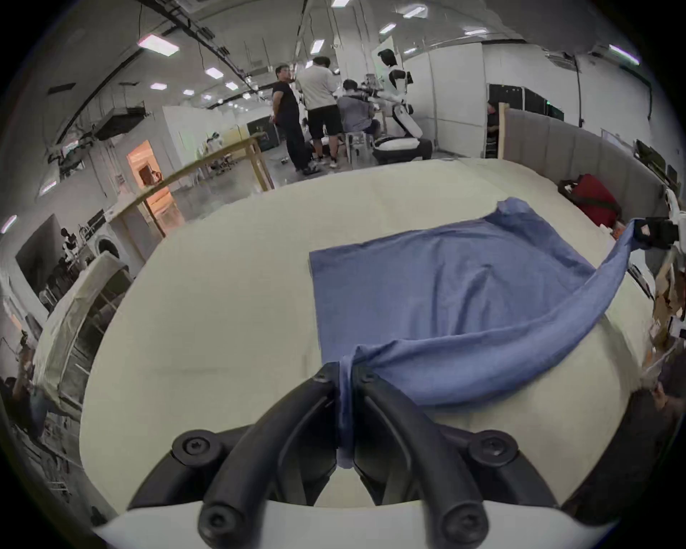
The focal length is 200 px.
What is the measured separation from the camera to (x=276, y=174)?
3110 millimetres

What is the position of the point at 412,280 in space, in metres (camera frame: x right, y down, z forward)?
(0.115, 0.010, 0.325)

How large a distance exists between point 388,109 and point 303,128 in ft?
3.756

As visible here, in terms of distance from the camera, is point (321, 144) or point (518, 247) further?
point (321, 144)

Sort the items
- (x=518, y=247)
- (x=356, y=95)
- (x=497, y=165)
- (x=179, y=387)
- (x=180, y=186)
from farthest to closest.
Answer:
(x=180, y=186) > (x=356, y=95) > (x=497, y=165) > (x=518, y=247) > (x=179, y=387)

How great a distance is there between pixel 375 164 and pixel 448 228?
2449mm

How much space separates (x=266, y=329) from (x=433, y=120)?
12.231 feet

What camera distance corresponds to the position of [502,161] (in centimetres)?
83.1

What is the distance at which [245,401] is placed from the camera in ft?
0.722

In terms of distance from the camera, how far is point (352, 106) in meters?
2.078

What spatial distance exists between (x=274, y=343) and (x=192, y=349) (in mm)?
178

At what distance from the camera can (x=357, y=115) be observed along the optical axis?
218.8 cm

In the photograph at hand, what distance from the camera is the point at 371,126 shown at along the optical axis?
2.467 m

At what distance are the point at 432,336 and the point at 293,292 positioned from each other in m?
0.239

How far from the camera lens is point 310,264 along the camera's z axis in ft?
1.329

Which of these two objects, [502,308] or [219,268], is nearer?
[502,308]

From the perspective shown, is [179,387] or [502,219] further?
[502,219]

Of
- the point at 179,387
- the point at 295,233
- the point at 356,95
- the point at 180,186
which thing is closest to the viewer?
the point at 179,387

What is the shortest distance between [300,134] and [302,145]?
5.95 inches

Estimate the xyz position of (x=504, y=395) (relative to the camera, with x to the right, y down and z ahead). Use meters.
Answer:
(0.195, 0.147, 0.166)

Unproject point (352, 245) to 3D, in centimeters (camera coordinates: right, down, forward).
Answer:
(2.0, -6.2, 42.6)

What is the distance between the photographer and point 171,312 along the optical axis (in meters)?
0.377

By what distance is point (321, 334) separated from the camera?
283 millimetres
